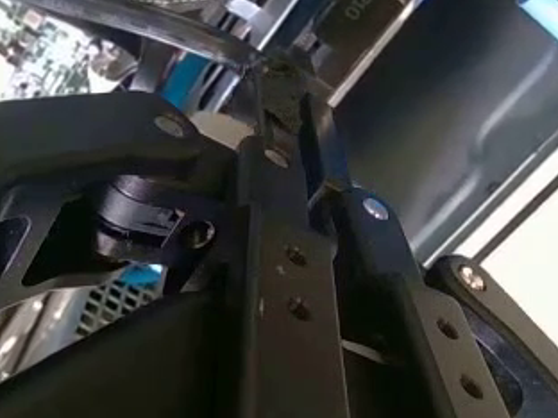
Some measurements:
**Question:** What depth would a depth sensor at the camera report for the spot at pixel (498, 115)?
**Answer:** 0.204 metres

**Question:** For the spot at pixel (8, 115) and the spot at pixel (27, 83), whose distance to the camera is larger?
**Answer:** the spot at pixel (27, 83)

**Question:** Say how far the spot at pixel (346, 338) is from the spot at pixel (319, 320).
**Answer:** 0.023 metres

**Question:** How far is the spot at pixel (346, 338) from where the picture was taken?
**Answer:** 0.106 metres

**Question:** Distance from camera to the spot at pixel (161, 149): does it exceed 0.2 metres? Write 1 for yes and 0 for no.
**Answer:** 0

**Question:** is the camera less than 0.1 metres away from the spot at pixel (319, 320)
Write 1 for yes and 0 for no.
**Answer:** 1

